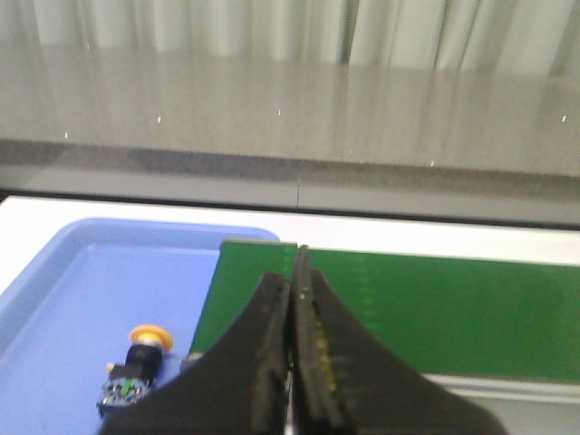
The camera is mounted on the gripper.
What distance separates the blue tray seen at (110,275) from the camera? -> 49.3 cm
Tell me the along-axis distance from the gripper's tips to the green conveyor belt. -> 21.6 cm
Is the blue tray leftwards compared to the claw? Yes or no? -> yes
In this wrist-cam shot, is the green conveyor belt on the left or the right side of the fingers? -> right
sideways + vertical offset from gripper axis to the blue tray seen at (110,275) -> 19.3 cm to the left and 17.9 cm down
